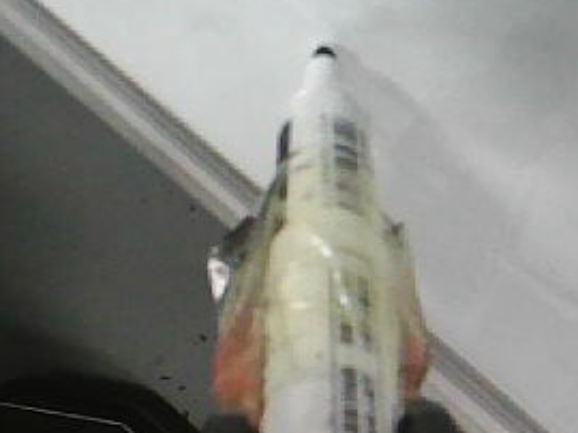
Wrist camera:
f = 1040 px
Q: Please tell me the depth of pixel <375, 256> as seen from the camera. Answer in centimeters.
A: Roughly 13.1cm.
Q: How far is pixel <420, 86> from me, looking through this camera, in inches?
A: Around 6.9in.
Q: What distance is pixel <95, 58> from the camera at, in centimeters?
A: I'd estimate 25.5cm.
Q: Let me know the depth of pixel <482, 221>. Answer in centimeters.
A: Approximately 18.7cm.
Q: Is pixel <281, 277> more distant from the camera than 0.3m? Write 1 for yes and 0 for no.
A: 0
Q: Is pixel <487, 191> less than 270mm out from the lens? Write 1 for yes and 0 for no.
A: 1
